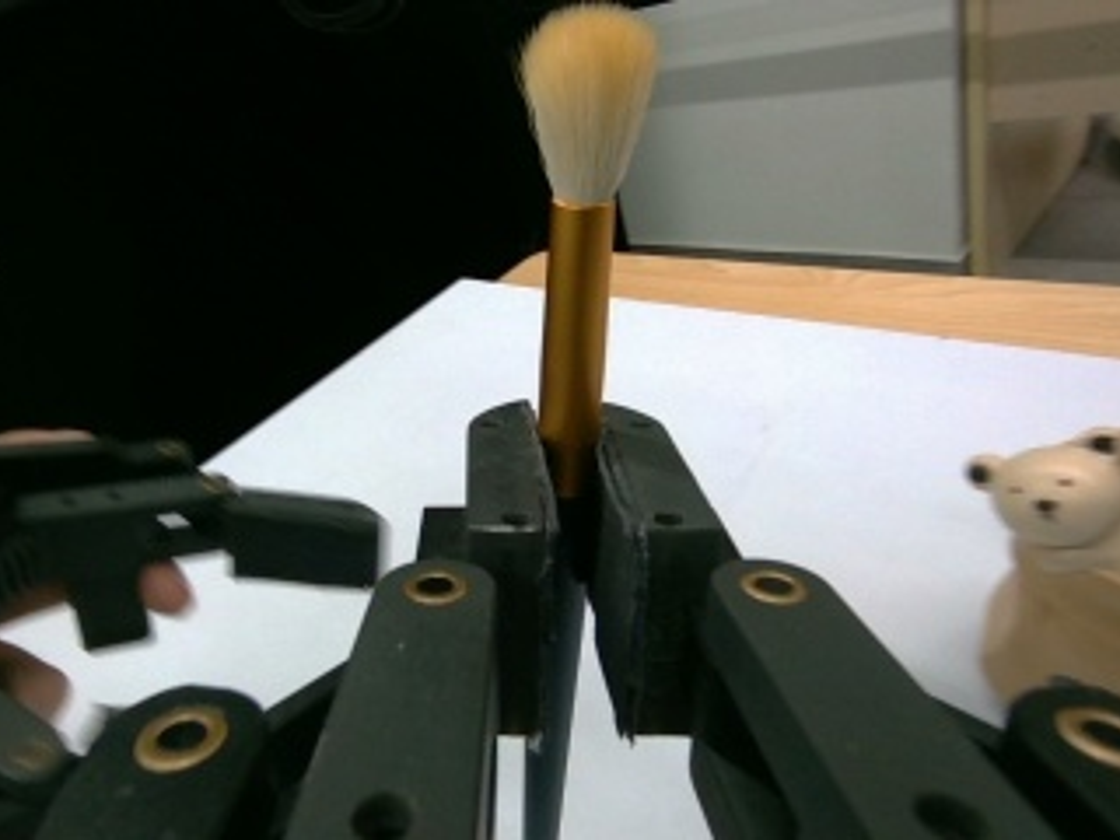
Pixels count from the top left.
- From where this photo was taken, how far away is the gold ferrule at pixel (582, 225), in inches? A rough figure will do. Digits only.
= 3
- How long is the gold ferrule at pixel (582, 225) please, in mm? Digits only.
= 37
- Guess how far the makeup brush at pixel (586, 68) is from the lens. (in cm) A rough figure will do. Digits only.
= 8
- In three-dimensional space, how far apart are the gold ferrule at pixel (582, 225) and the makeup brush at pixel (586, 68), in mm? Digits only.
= 17
